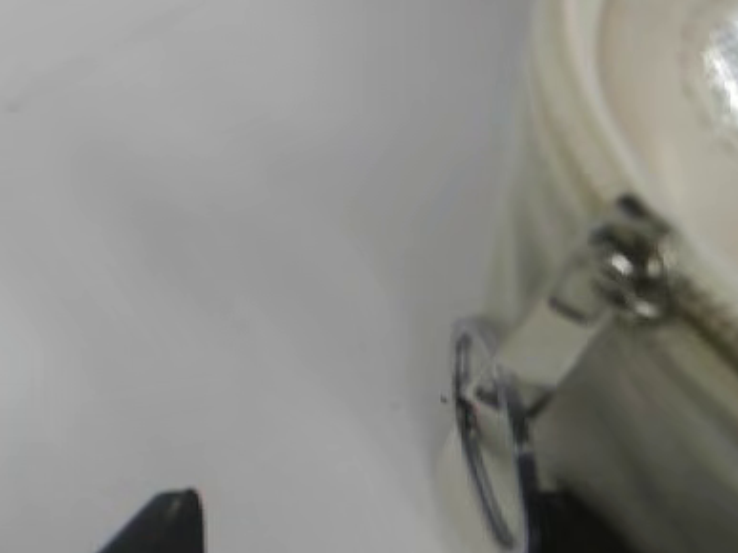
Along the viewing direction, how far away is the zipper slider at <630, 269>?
81mm
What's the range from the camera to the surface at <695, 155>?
88mm
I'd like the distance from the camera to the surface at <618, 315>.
85mm
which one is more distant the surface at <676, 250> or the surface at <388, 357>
The surface at <388, 357>
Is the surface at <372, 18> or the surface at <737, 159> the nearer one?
The surface at <737, 159>
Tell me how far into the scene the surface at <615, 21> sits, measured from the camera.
92mm
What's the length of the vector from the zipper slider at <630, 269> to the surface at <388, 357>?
151mm
